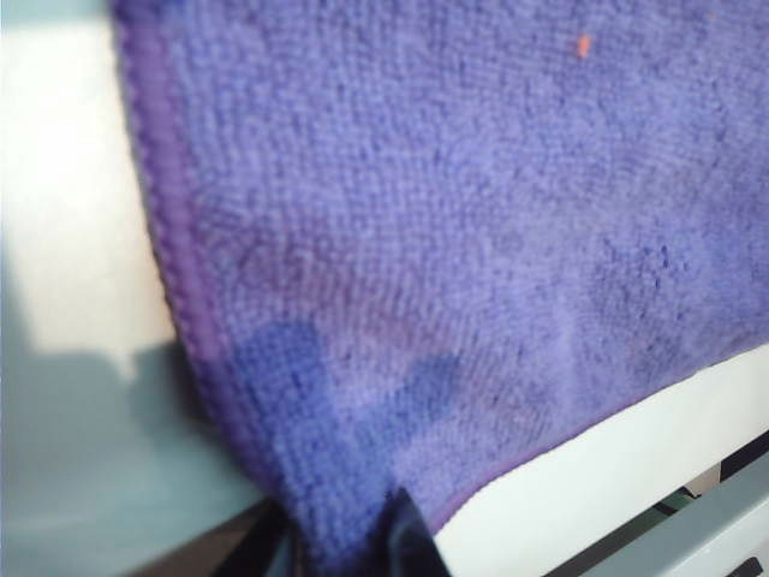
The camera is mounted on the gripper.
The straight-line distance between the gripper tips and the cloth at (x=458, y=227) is 5.2 centimetres.
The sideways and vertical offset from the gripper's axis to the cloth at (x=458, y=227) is 2.0 centimetres right and 4.5 centimetres up.
